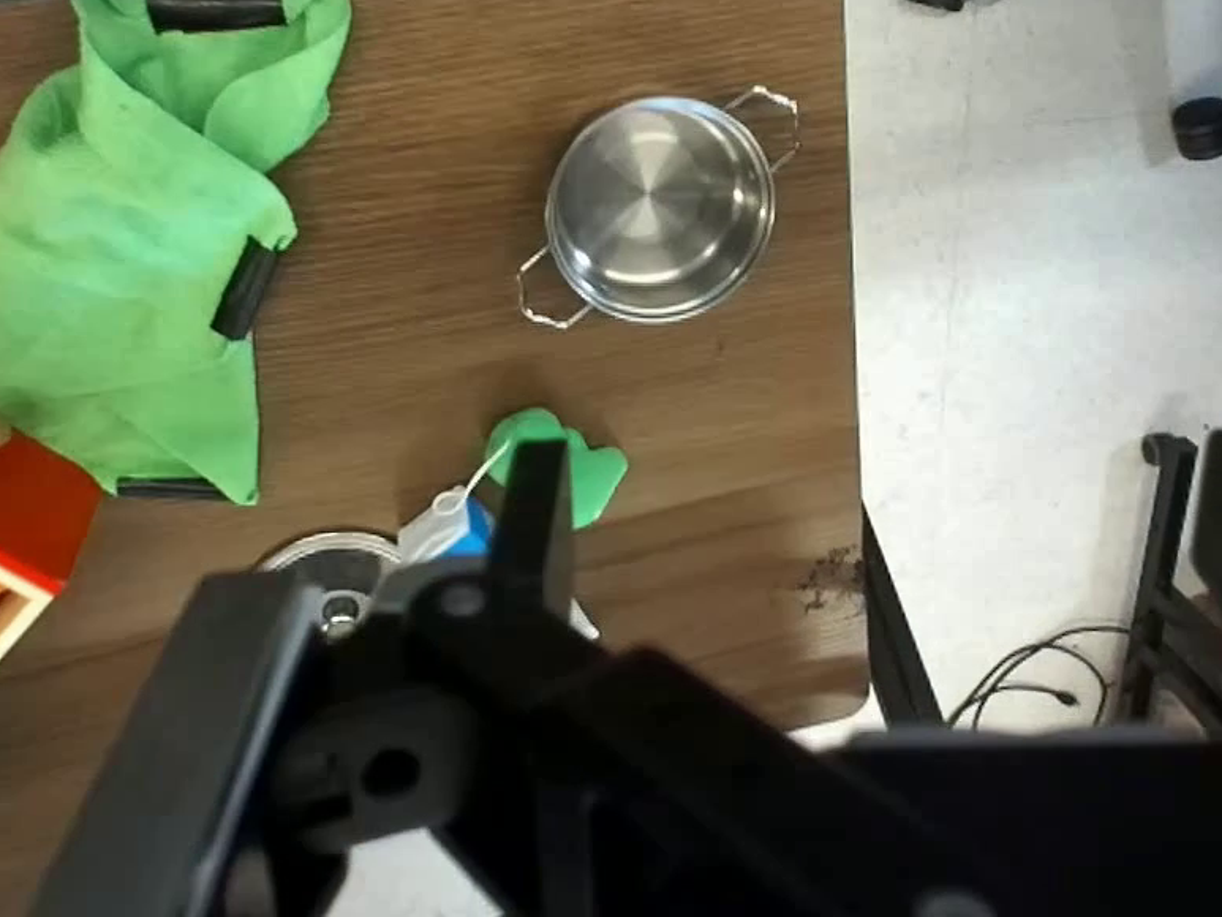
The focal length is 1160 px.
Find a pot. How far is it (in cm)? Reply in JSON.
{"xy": [650, 206], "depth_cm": 51.1}
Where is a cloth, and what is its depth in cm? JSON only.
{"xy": [109, 253], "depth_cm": 45.6}
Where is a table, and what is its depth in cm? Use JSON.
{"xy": [726, 397], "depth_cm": 56.6}
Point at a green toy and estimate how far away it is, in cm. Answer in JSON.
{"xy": [596, 479], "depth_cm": 55.2}
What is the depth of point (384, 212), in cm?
49.5
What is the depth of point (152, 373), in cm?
49.0
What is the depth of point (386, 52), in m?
0.470
